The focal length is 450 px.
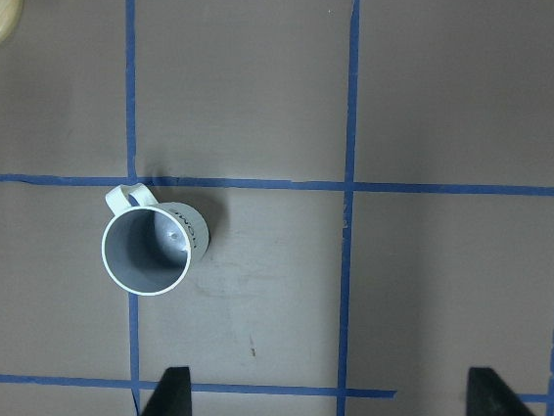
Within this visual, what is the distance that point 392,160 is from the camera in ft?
1.610

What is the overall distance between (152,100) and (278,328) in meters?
0.289

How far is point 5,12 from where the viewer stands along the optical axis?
0.480m

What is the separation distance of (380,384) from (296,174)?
0.849 feet

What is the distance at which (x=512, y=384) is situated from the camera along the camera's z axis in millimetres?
507

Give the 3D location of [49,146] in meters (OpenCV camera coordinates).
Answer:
(-0.251, -0.068, 0.509)

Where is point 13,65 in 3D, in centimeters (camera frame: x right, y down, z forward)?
(-28.7, -15.5, 50.3)

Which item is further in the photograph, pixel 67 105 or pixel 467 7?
pixel 67 105

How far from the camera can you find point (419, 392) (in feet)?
1.685

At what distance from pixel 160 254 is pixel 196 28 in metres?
0.248

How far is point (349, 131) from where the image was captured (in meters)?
0.491

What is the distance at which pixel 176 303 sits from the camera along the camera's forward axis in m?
0.519

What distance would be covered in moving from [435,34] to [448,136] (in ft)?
0.353

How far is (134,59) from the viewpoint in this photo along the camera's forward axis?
0.496m

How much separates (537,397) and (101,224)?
53.4 cm

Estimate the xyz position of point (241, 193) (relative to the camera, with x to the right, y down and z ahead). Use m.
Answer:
(-0.039, -0.016, 0.503)

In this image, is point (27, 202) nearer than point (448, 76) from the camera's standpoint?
No

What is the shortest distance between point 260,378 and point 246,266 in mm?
132

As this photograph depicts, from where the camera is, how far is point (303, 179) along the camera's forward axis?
1.634 feet

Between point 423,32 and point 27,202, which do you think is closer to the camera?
point 423,32

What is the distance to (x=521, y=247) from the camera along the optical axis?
1.613 feet
